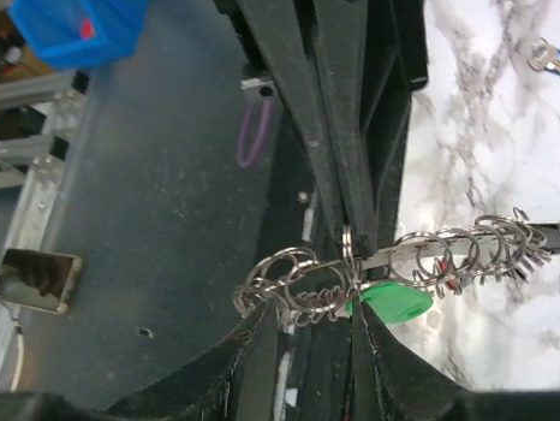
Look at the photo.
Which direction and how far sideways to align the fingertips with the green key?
2.8 centimeters to the right
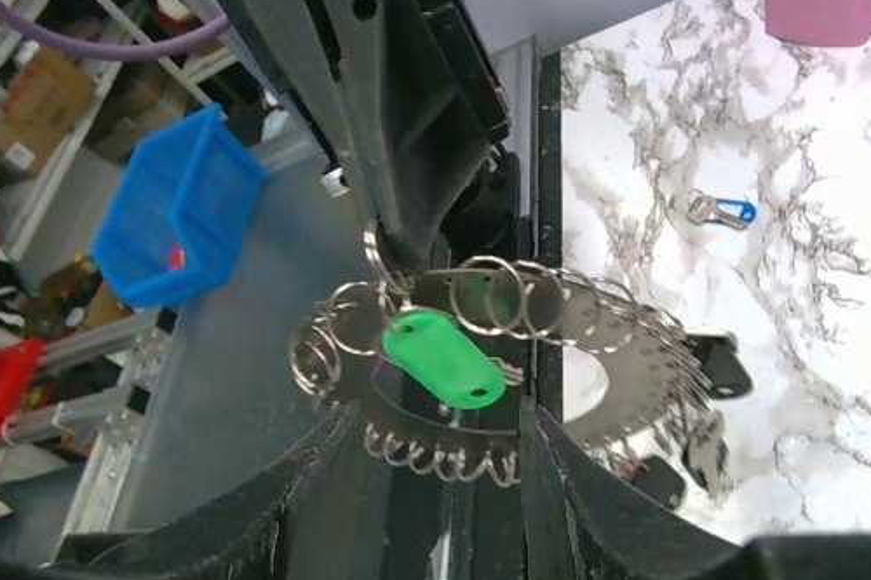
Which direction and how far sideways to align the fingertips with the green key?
0.5 centimeters to the left
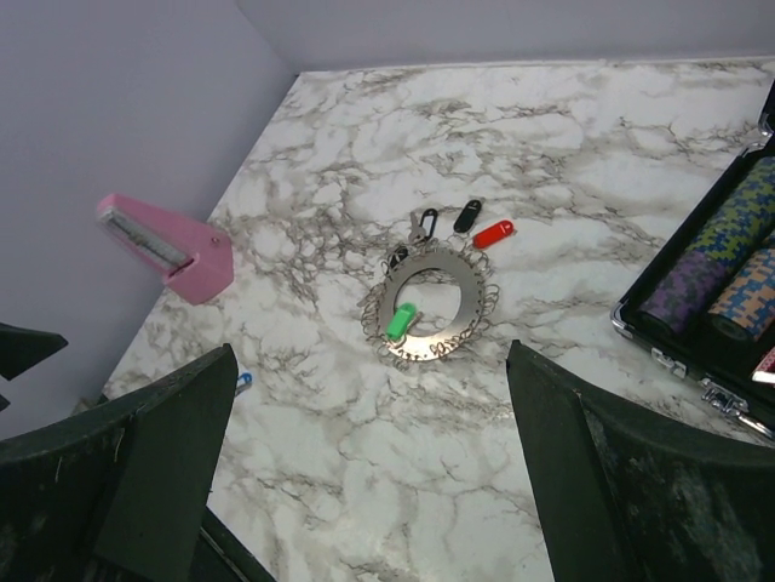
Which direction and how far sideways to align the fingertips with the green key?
2.2 centimeters to the right
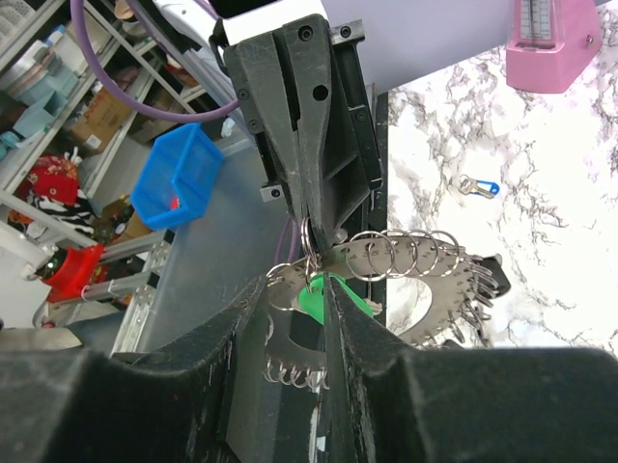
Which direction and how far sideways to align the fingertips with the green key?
0.6 centimeters to the right
